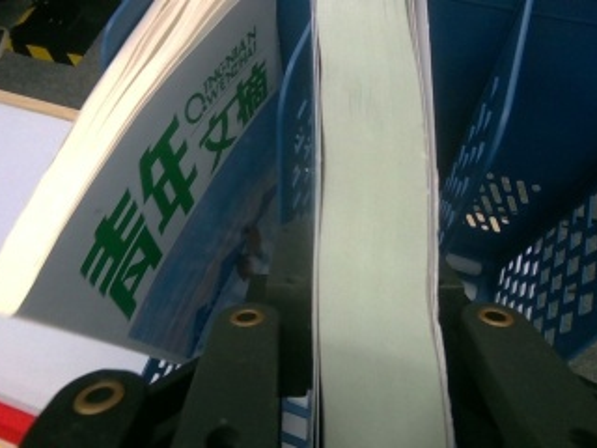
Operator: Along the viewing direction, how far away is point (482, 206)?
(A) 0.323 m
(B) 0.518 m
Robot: A
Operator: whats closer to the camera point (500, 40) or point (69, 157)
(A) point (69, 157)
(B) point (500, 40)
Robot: A
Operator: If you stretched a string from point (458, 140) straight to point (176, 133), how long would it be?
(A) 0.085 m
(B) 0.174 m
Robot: B
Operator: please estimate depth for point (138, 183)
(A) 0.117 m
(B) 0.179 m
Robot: B
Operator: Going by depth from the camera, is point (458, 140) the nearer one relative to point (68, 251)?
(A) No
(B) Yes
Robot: A
